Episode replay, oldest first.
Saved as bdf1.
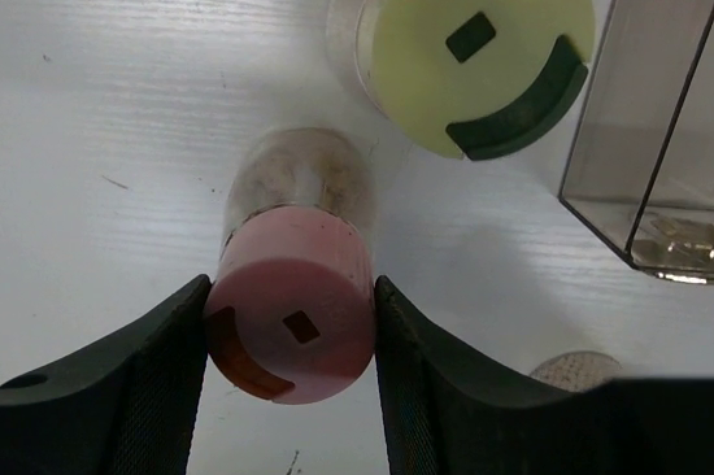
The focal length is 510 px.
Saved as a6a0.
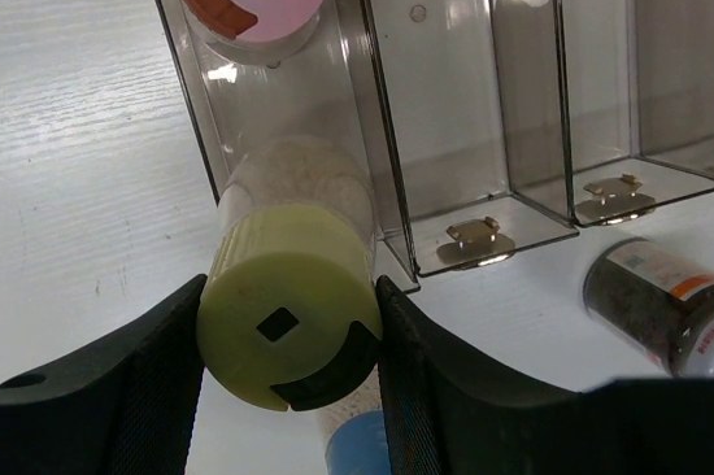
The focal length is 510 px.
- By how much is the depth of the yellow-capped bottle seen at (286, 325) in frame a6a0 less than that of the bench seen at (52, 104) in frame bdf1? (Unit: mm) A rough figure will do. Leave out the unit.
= 93
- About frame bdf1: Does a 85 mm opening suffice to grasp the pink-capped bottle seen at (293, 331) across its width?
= Yes
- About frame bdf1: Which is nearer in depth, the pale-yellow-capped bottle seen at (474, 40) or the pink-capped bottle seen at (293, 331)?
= pale-yellow-capped bottle
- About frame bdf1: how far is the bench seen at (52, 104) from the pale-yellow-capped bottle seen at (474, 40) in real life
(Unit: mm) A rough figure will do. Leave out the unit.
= 182
